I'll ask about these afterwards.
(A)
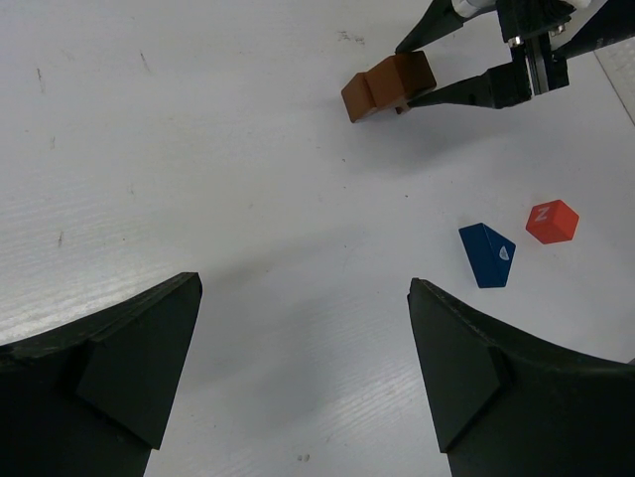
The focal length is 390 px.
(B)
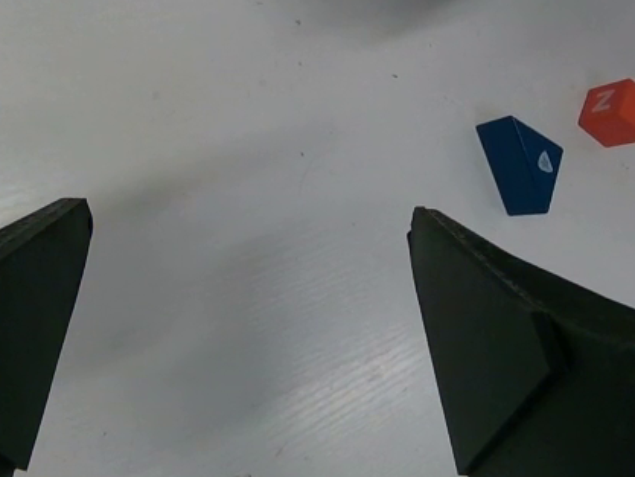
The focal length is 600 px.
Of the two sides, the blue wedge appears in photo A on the right.
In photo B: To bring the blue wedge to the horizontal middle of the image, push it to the left.
